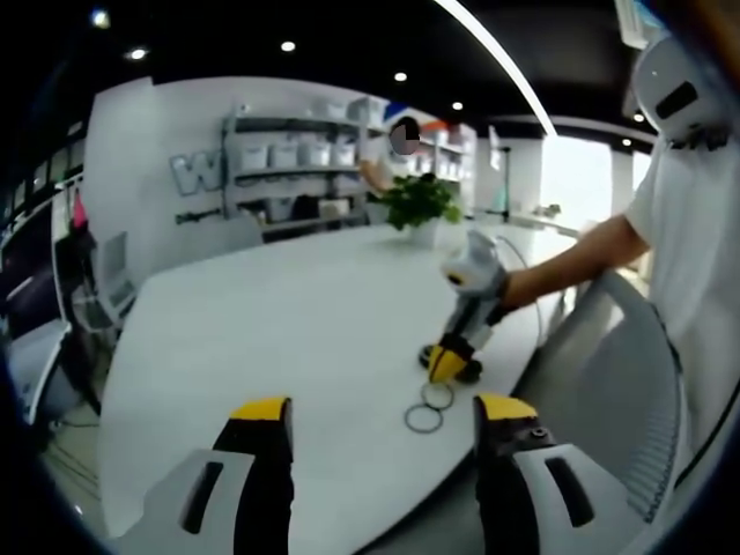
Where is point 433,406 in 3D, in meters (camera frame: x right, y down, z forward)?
(0.068, 0.151, 0.271)

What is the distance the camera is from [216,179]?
2001 mm

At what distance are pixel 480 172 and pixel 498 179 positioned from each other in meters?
0.448

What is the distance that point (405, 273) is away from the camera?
71.9 centimetres

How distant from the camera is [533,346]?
1.200ft

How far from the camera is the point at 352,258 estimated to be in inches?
34.59

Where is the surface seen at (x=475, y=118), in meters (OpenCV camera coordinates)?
(1.974, -3.312, 3.848)

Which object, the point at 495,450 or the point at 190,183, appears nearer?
the point at 495,450

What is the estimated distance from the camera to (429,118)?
3.496 metres

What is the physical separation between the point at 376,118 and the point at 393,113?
0.810 meters

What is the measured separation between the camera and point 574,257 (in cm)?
29.1

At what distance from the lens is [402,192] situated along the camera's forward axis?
95.9cm

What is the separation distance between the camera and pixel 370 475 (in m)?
0.186

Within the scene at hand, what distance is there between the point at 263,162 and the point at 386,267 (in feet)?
5.957

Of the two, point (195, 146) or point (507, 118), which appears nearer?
point (195, 146)

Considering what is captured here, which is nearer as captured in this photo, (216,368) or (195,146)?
(216,368)

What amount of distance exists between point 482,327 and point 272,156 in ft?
7.461

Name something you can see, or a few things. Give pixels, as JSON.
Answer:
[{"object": "rings", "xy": [424, 420]}]
